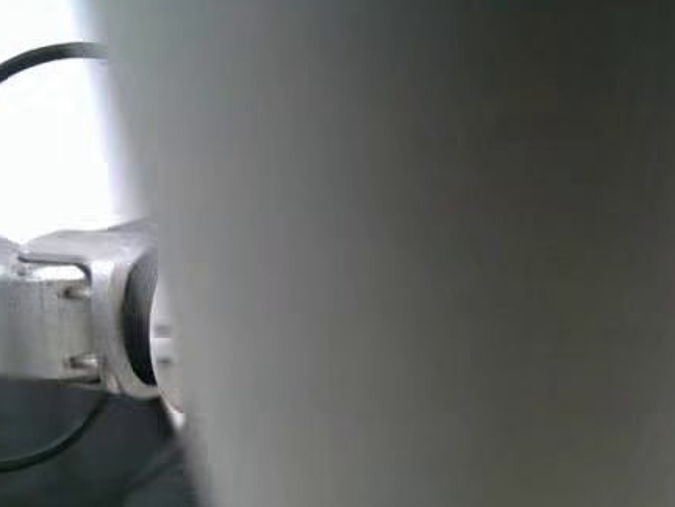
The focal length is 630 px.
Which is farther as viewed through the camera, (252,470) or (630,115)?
(252,470)

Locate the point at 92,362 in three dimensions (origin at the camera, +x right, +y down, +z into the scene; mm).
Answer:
(-81, 37, 214)

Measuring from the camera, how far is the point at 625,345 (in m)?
0.044

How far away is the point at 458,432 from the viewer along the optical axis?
48 mm

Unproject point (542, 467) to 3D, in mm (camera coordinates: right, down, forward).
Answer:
(16, 17, 48)

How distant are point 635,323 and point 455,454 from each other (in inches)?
0.66

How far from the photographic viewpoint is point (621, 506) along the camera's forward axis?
5.0cm

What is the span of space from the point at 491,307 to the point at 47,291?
0.651ft

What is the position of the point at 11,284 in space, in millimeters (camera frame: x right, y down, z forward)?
(-107, 10, 212)

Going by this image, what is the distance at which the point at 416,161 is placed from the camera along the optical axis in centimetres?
4.1

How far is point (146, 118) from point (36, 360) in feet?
0.626

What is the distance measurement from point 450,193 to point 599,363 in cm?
1.6

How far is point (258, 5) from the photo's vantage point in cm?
4.2

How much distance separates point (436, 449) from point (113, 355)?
0.594 feet

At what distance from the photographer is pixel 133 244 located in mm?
219

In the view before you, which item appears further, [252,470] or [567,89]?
[252,470]

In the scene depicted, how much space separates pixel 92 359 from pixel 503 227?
0.651 ft

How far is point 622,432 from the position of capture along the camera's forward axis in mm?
47

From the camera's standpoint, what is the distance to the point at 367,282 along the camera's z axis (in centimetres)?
4.5

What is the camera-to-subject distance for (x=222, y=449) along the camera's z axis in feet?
0.201
